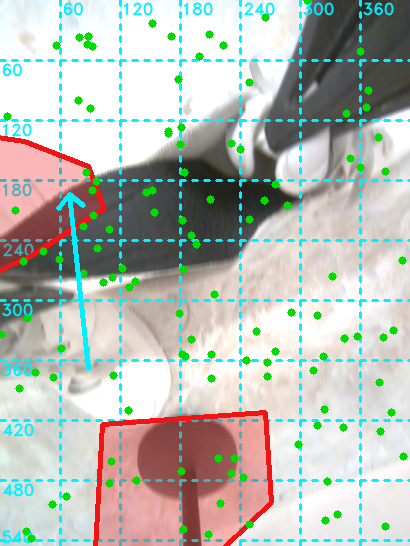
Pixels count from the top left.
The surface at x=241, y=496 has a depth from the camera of 12.3 inches.
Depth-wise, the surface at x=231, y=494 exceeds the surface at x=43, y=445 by 1.9 inches.
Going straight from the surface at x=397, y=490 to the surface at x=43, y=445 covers 16.6 inches.
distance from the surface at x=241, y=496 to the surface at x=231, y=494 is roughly 0.6 inches
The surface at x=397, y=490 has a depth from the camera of 11.7 inches.
